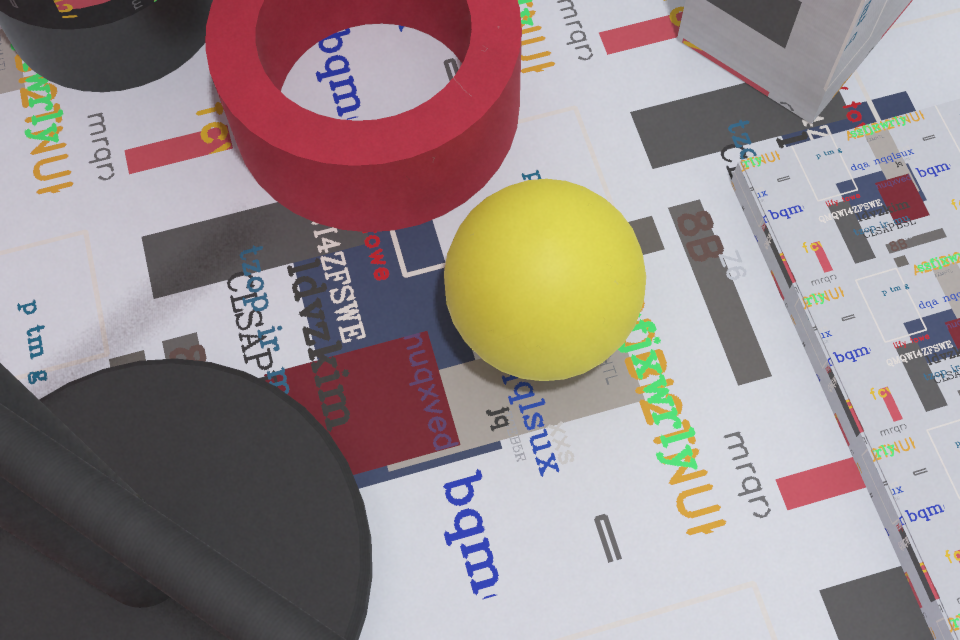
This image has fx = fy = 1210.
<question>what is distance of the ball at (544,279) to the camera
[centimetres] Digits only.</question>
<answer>36.9</answer>
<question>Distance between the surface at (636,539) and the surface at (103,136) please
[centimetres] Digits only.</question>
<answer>25.1</answer>
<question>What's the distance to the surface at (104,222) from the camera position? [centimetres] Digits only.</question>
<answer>45.1</answer>
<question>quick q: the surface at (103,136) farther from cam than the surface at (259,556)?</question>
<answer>yes</answer>
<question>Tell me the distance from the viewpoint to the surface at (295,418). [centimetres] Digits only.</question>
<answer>40.5</answer>
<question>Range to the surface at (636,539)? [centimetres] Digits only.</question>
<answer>40.1</answer>
